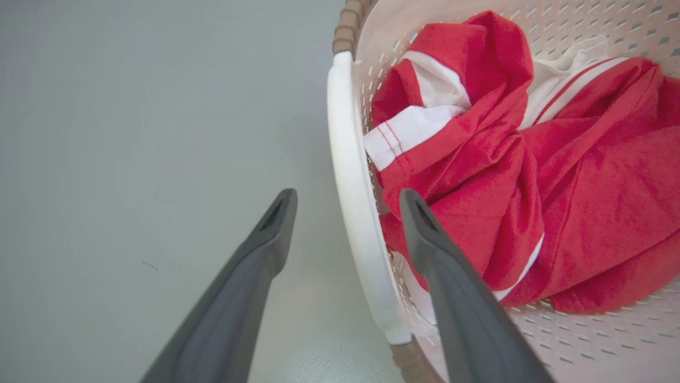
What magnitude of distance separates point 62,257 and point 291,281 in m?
0.202

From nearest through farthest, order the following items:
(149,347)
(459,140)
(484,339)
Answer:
1. (484,339)
2. (459,140)
3. (149,347)

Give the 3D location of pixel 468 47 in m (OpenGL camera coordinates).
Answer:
(0.072, 0.076, -0.144)

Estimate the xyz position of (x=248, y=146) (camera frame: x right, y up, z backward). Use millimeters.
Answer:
(-81, 33, -233)

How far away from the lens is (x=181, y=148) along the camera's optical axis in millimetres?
234

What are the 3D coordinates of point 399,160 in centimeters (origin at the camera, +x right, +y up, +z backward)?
(2.8, 1.1, -12.2)

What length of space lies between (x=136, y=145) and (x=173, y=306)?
14.7 centimetres

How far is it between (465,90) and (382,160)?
0.231 feet

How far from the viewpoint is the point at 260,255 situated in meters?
0.072

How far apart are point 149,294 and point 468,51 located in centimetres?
29.8

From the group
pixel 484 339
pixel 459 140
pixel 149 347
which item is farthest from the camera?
pixel 149 347

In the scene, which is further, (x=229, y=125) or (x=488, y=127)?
(x=229, y=125)

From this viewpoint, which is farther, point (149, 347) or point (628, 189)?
point (149, 347)

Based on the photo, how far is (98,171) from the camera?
227mm

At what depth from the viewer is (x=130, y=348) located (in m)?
0.207

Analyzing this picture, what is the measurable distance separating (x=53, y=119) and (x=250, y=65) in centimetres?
19.1

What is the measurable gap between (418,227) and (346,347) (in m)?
0.163

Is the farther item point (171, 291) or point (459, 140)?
point (171, 291)

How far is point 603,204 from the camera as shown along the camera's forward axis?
0.139 m

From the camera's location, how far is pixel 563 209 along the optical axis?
143 millimetres

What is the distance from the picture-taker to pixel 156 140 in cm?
23.5

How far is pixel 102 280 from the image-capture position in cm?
21.4

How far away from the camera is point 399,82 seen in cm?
14.7
